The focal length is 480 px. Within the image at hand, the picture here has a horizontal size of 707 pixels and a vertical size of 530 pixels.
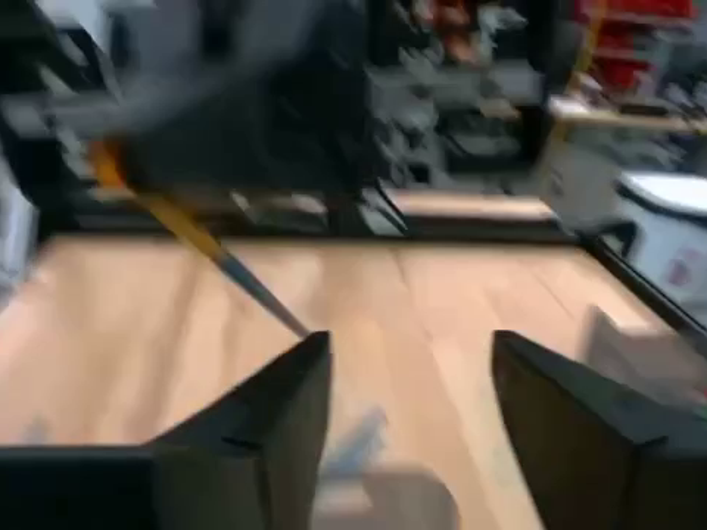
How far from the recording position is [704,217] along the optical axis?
1729 millimetres

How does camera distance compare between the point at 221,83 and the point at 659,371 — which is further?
the point at 659,371

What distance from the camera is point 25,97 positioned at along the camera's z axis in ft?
0.520

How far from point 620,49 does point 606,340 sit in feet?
15.629

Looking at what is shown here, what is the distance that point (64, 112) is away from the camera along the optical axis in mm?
159

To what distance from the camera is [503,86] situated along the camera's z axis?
13.8cm

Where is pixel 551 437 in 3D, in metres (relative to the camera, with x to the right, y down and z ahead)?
(0.033, 0.029, 0.077)

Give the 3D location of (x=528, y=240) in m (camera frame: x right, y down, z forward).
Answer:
(0.255, -0.035, 0.686)

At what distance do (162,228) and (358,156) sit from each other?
0.532m

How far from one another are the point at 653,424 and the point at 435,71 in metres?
0.112

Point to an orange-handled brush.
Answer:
(193, 243)

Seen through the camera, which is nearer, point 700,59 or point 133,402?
point 133,402

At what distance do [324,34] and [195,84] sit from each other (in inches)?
1.73

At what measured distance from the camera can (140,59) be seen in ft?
0.413

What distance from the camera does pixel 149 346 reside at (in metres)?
0.434

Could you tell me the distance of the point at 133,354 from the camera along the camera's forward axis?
16.72 inches

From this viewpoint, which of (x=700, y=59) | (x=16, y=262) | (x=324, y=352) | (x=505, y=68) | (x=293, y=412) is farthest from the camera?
(x=700, y=59)

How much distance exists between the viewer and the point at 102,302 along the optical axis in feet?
1.588
